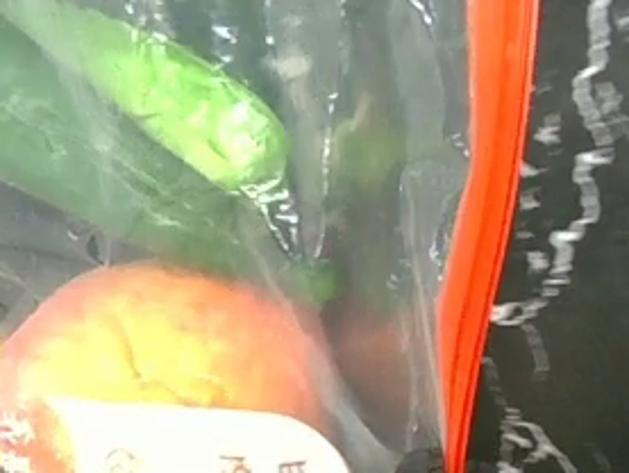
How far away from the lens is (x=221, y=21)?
26.1 cm

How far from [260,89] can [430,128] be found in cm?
4.5

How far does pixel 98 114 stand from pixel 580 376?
13.5 centimetres

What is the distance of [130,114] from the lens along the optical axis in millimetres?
260

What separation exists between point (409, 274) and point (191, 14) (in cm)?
8.5

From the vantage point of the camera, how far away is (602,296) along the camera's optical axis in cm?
21.7

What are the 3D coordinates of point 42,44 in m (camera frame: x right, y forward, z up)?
(-0.066, 0.265, 0.047)

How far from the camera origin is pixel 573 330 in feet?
0.724

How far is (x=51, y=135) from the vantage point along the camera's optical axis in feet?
0.847

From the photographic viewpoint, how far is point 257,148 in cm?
25.7

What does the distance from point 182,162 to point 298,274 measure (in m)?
0.040

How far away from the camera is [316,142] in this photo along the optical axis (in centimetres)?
25.5

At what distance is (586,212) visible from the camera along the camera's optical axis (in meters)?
0.218

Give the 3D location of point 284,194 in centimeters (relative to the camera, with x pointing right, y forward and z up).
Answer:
(-0.7, 25.7, 1.0)

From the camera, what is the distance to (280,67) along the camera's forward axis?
0.844 feet

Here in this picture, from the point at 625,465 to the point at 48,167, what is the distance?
157 millimetres

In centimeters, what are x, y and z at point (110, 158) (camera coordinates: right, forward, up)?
(-4.9, 25.8, 1.8)
